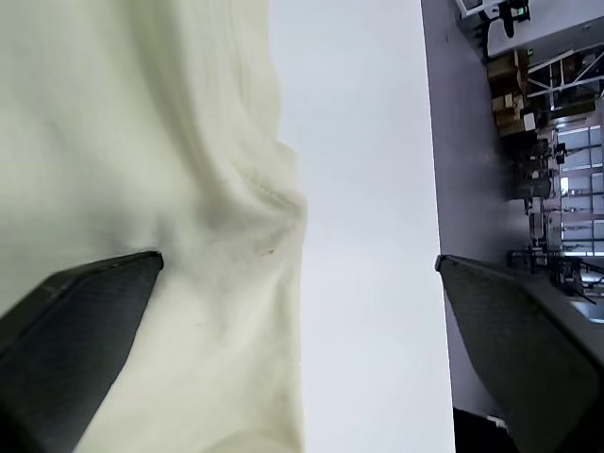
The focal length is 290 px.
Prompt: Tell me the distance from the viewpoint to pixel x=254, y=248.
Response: 116 mm

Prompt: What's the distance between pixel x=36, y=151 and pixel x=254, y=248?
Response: 70 mm

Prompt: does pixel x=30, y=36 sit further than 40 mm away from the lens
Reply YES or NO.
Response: YES

